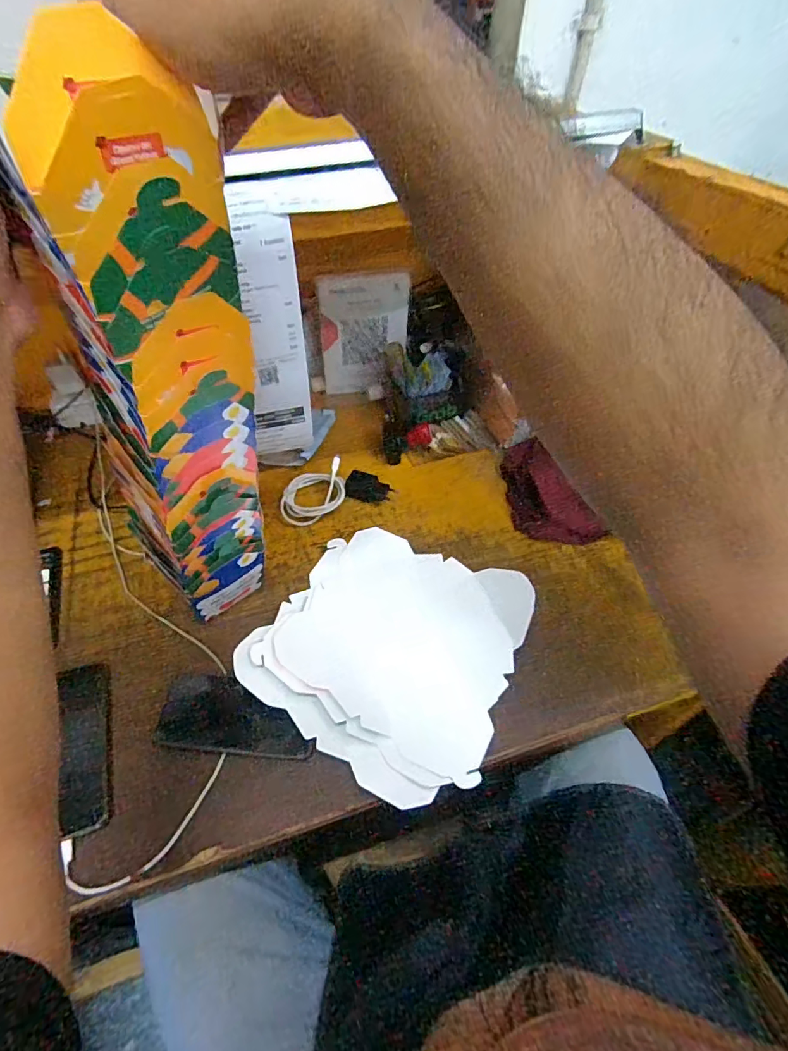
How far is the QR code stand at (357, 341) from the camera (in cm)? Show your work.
Endpoints: (361, 273), (361, 394)
Physical span ≈ 20.0 cm
Span in the image = 394 - 273 = 121 px
Focal length ≈ 490 px
Depth = focal length · physical span / span in the image = 490 · 20.0 / 121 = 81.0 cm
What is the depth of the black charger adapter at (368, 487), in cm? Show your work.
Endpoints: (344, 480), (391, 495)
Physical span ≈ 7.1 cm
Span in the image = √((391 - 344)² + (495 - 480)²) = 49 px
Depth = focal length · physical span / span in the image = 490 · 7.1 / 49 = 71.0 cm
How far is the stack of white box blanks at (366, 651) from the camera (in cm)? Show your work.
Endpoints: (235, 649), (494, 732)
Physical span ≈ 30.5 cm
Span in the image = √((494 - 235)² + (732 - 649)²) = 272 px
Depth = focal length · physical span / span in the image = 490 · 30.5 / 272 = 54.9 cm
